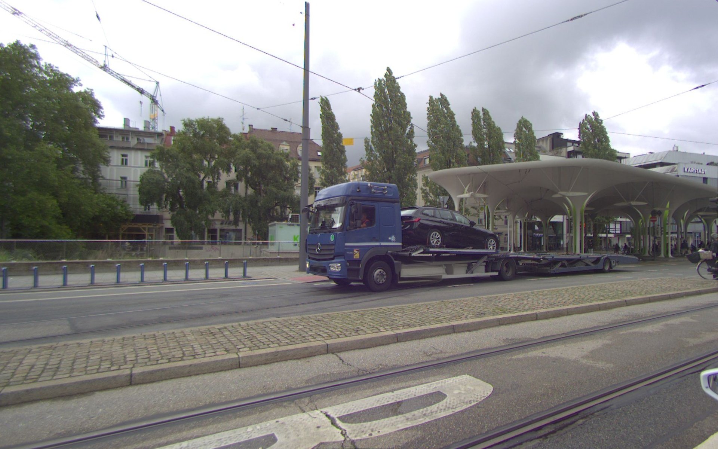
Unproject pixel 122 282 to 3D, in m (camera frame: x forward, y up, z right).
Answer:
(12.07, -1.74, -7.84)

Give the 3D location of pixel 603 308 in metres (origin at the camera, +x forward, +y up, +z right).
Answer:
(7.45, -1.58, 4.89)

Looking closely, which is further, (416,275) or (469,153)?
(469,153)

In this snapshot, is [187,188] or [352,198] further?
[187,188]

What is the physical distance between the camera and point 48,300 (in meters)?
8.24

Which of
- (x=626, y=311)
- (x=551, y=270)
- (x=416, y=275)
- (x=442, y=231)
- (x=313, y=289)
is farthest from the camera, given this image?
(x=551, y=270)

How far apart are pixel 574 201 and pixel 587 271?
18.1 meters

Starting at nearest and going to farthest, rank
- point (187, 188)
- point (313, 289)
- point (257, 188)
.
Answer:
point (313, 289) → point (187, 188) → point (257, 188)

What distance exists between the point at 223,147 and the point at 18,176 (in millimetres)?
21564

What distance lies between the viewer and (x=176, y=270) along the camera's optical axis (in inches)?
601

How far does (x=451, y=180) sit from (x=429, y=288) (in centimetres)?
2081

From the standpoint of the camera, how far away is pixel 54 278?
12.5 meters

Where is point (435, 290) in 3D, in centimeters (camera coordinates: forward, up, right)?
(993, -163, 199)

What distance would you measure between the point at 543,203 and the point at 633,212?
1240 centimetres

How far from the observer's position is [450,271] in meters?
12.0

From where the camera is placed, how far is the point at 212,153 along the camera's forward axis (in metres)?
50.1

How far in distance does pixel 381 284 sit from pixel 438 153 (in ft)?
182

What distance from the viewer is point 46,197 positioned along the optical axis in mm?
33175

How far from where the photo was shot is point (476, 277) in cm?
1374

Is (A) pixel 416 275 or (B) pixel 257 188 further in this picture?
(B) pixel 257 188

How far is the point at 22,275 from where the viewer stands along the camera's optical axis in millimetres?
13184

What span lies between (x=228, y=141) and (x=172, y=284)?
42429mm

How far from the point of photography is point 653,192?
38.9 meters
